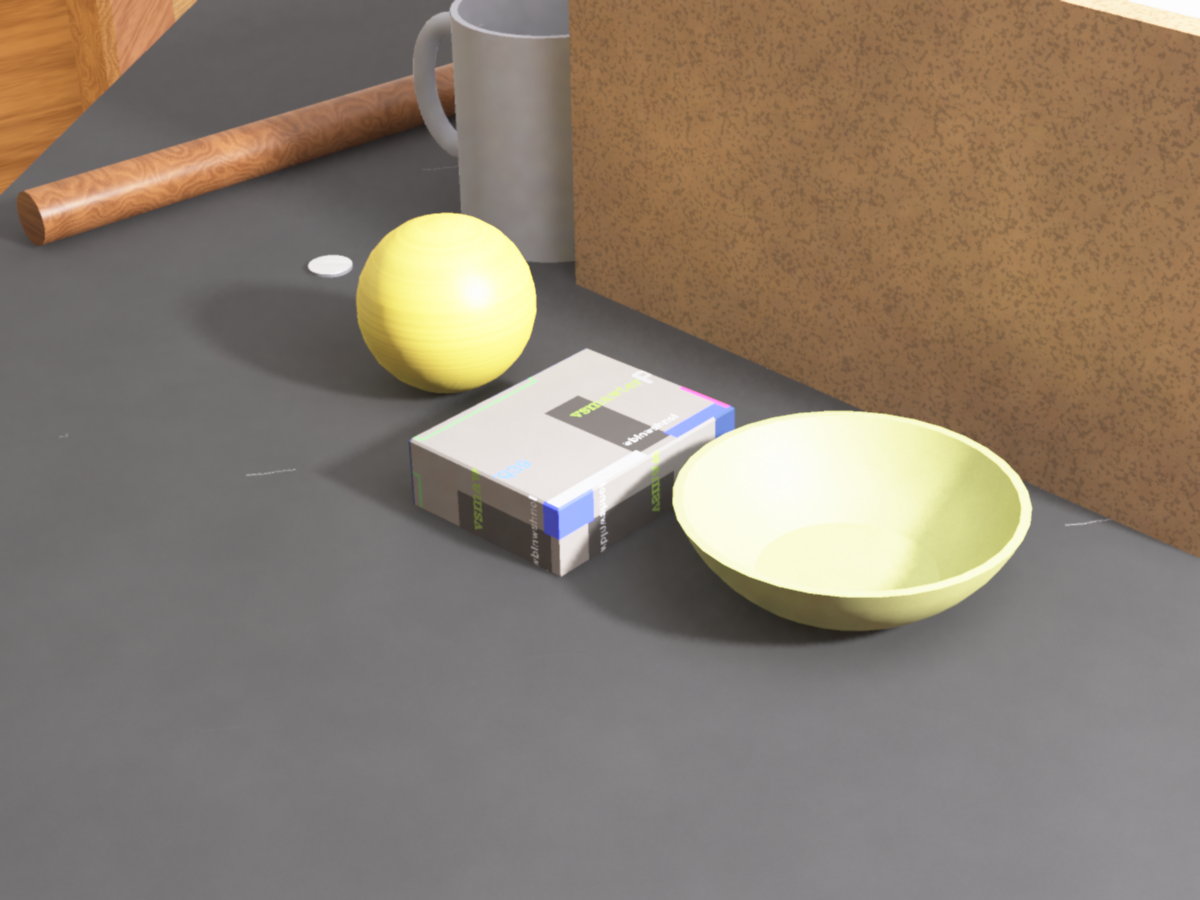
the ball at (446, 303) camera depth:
73 centimeters.
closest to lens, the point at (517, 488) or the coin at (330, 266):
The point at (517, 488).
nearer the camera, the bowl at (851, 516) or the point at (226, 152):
The bowl at (851, 516).
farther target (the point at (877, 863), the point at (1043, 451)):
The point at (1043, 451).
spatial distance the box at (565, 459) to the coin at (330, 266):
23 centimeters.
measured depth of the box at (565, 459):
68 centimeters.
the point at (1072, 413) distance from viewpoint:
69 centimeters.
